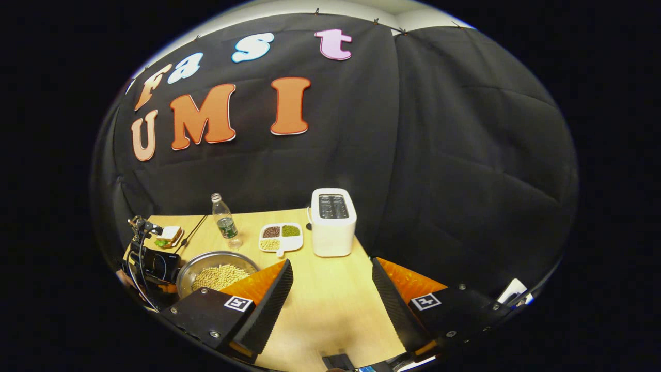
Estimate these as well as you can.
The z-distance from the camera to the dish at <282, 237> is 539 millimeters.
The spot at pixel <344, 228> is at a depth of 411 millimeters.
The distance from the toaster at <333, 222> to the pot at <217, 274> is 374 millimeters.
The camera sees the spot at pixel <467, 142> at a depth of 415 millimeters.
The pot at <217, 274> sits 318 millimeters from the camera.
